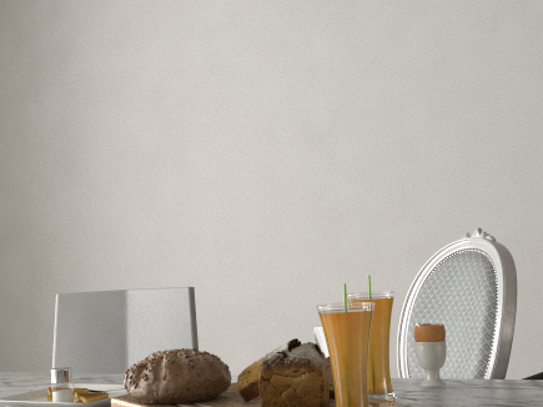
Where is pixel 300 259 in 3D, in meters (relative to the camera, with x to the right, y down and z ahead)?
(0.11, 0.23, 4.56)

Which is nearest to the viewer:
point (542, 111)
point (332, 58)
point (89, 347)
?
point (89, 347)

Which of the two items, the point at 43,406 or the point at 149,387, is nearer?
the point at 149,387

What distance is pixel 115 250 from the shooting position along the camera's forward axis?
16.5ft

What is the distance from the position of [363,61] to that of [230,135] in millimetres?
666

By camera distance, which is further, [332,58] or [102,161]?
[102,161]

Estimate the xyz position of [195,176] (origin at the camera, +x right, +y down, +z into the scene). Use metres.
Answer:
(-0.33, -0.12, 4.81)

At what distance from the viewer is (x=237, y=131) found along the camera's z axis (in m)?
4.71

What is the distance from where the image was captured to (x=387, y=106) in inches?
172

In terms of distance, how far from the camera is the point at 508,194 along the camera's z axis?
13.6 ft

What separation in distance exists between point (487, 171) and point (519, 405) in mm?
2669

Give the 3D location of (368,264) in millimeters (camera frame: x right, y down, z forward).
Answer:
(375, 238, 4416)

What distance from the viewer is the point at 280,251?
15.1 ft

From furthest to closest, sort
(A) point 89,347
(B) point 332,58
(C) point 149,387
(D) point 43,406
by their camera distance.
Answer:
(B) point 332,58 > (A) point 89,347 > (D) point 43,406 > (C) point 149,387

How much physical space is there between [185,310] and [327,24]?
7.05 feet

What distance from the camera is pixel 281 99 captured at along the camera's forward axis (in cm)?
460

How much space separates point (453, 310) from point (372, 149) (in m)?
2.16

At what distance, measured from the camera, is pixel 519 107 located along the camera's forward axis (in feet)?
13.6

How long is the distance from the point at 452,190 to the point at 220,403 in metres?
2.84

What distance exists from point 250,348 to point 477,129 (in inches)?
51.4

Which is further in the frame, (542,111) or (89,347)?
(542,111)

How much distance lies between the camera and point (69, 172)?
516 centimetres

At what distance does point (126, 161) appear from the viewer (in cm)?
500
